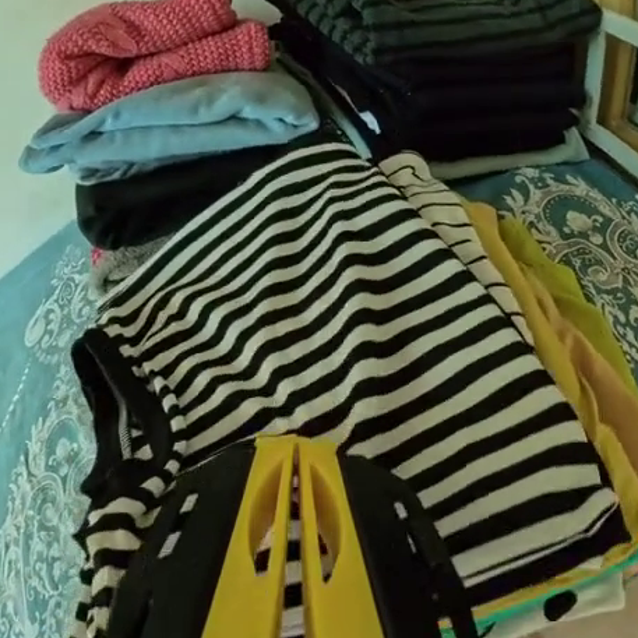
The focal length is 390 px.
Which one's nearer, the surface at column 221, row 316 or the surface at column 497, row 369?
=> The surface at column 497, row 369 is the nearer one.
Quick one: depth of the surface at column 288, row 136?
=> Roughly 48.2 cm.
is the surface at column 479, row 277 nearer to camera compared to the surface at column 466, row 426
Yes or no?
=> no
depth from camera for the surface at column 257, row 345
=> Somewhere near 25.8 cm.
